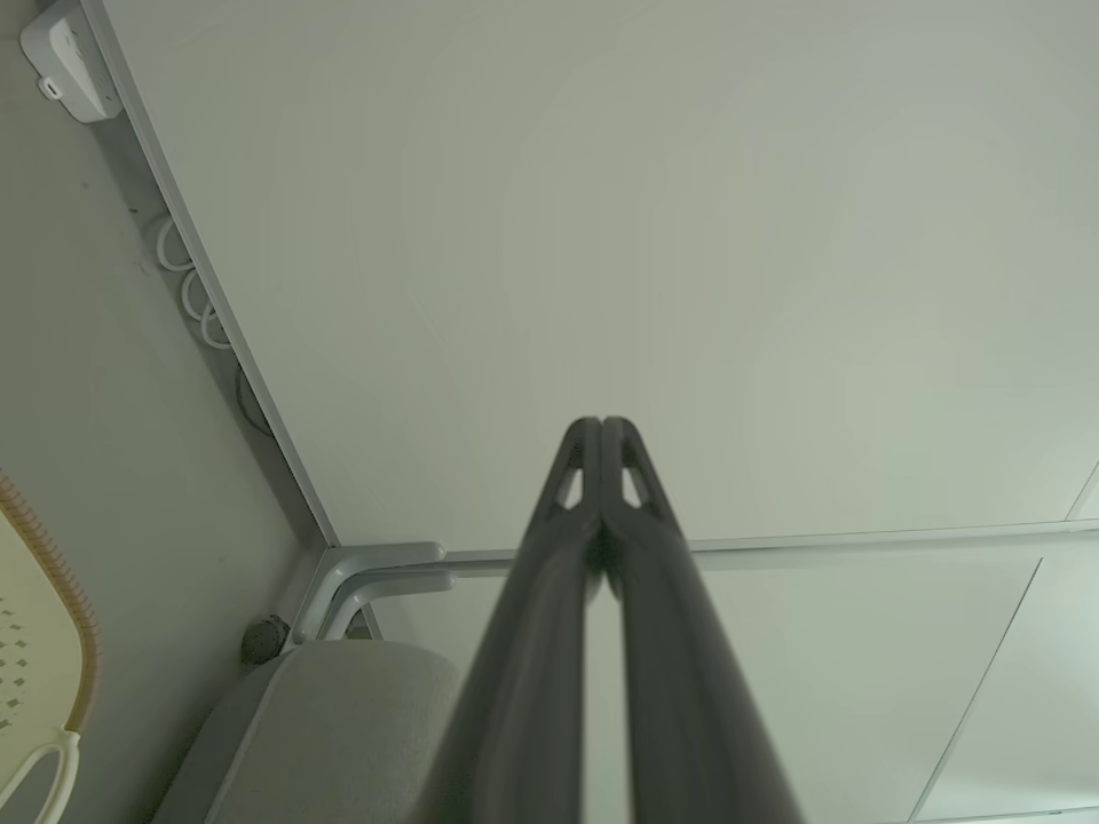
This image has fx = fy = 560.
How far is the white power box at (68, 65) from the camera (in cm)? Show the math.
Actual span ~ 5.9 cm
Edge pixels: (40, 77), (100, 52)
Apparent span = sqrt((100 - 40)**2 + (77 - 52)**2) = 65 px
Distance from the camera = focal length * actual span / apparent span = 560 * 5.9 / 65 = 50.8 cm
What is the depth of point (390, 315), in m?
0.668
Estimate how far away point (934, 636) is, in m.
1.005
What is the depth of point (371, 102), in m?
0.542
